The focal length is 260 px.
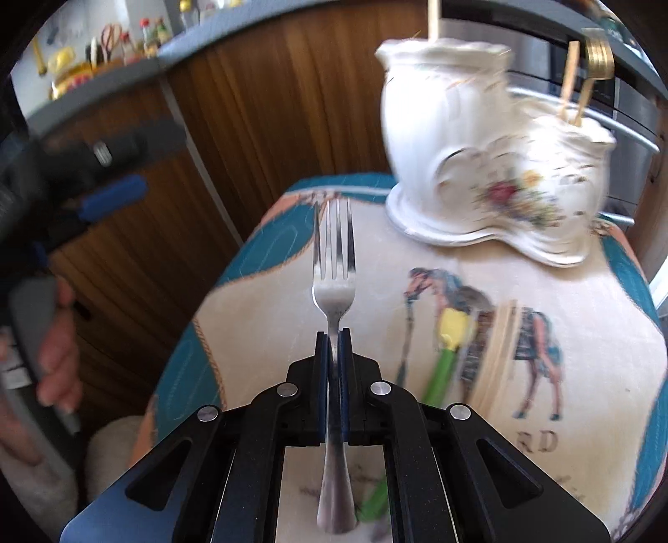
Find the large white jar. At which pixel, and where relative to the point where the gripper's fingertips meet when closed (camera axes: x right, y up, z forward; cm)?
(422, 125), offset (4.7, 12.0, -1.1)

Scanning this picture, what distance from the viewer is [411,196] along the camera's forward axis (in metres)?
0.174

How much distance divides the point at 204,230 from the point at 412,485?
56.3 centimetres

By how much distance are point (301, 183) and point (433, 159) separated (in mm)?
207

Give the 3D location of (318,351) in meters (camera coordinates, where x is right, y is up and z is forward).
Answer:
(-0.006, -0.031, 0.103)

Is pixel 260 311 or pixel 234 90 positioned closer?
pixel 260 311

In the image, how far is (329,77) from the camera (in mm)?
310

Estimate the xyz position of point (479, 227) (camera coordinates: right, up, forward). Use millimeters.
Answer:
(108, 36, 167)

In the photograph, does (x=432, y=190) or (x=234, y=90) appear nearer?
(x=432, y=190)

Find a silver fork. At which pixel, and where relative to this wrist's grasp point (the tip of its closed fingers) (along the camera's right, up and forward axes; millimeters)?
[334, 288], offset (-1, 30, -5)

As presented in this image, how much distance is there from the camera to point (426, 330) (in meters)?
0.153

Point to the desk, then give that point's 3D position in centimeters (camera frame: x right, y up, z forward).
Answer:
(271, 317), at (-4.6, -3.0, 18.2)

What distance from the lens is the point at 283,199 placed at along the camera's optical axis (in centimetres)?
28.9

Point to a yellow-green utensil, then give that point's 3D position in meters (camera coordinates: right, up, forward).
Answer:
(452, 329), at (0.075, -0.034, 0.148)

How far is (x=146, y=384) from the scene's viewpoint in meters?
0.347

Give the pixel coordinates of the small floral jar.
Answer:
(555, 179)

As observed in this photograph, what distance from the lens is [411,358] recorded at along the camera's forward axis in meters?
0.144

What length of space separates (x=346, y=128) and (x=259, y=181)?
210mm

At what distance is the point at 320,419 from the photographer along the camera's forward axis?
0.229 feet

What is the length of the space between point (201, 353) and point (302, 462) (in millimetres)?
110

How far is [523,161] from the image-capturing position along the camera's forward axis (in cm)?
11.1
